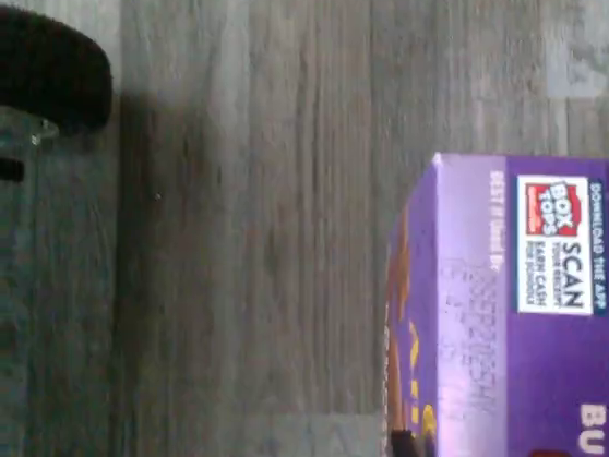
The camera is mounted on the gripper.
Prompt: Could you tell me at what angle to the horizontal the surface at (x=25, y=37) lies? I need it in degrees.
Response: 73

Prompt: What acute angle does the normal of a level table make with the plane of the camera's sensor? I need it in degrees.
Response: 80

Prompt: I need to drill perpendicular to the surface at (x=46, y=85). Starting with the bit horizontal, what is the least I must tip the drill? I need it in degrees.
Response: 8

